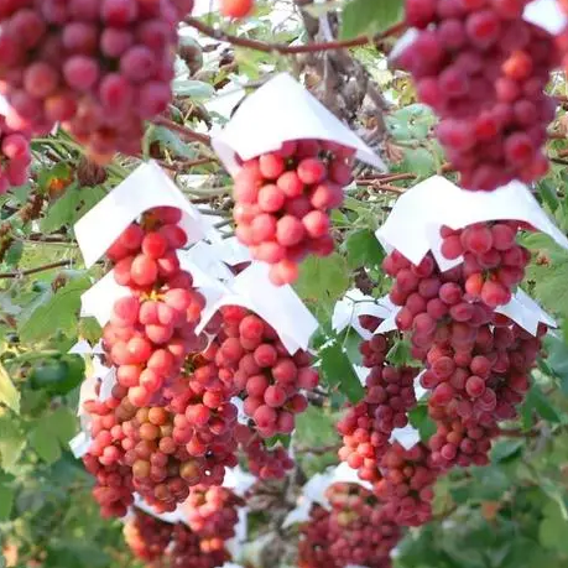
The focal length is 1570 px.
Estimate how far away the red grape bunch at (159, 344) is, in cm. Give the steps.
Endpoints: (189, 281), (128, 402)
True size ≈ 20.3 cm
Size in pixels = √((189 - 128)² + (402 - 281)²) = 136 px
Distance = focal length × true size / size in pixels = 1570 × 20.3 / 136 = 234.3 cm
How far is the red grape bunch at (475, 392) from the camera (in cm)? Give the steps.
Endpoints: (493, 314), (452, 469)
True size ≈ 28.7 cm
Size in pixels = √((493 - 452)² + (469 - 314)²) = 160 px
Distance = focal length × true size / size in pixels = 1570 × 28.7 / 160 = 281.6 cm
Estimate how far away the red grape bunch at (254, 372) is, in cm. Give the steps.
Endpoints: (218, 310), (291, 431)
True size ≈ 23.4 cm
Size in pixels = √((291 - 218)² + (431 - 310)²) = 141 px
Distance = focal length × true size / size in pixels = 1570 × 23.4 / 141 = 260.6 cm
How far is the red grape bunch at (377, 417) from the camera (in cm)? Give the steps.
Endpoints: (411, 367), (358, 477)
True size ≈ 25.0 cm
Size in pixels = √((411 - 358)² + (477 - 367)²) = 122 px
Distance = focal length × true size / size in pixels = 1570 × 25.0 / 122 = 321.7 cm
